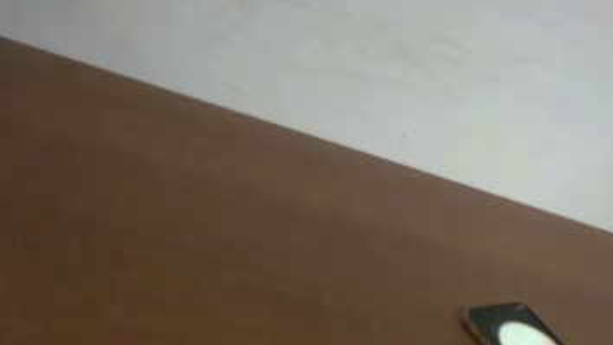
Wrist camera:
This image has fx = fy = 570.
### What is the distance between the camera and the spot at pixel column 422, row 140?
64.0 cm.

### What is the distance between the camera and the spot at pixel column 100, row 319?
32.9 cm.

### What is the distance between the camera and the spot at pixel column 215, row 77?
62.6 cm.

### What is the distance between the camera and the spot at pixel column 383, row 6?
58.0 cm.

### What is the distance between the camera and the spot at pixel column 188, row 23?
60.3 cm.

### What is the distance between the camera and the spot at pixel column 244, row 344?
34.3 cm.

